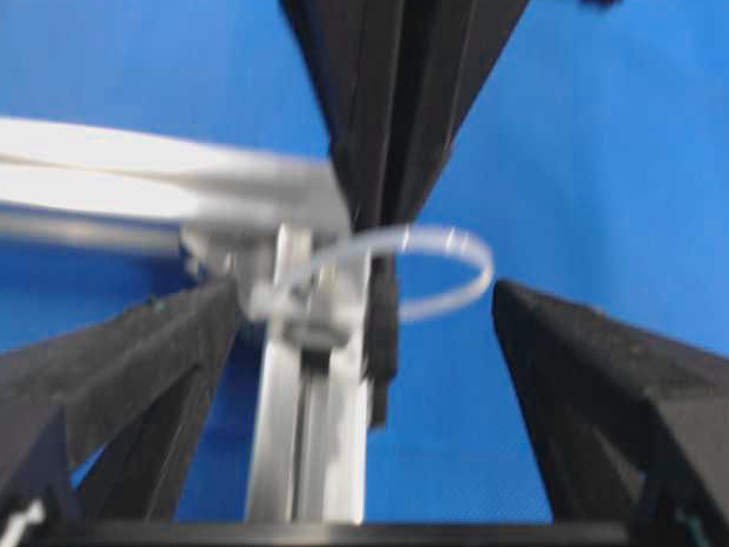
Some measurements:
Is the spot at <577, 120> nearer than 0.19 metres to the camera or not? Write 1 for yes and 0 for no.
0
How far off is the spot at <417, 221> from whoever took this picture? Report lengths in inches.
The range from the camera to the spot at <417, 221> is 10.9 inches.
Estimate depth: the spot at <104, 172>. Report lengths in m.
The spot at <104, 172> is at a depth of 0.231 metres.
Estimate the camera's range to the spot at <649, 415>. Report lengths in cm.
From the lens, the spot at <649, 415> is about 8.4 centimetres away.
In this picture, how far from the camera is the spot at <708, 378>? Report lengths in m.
The depth of the spot at <708, 378> is 0.089 metres.
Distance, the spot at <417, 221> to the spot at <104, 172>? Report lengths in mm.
Between the spot at <417, 221> and the spot at <104, 172>, the distance is 111 millimetres.
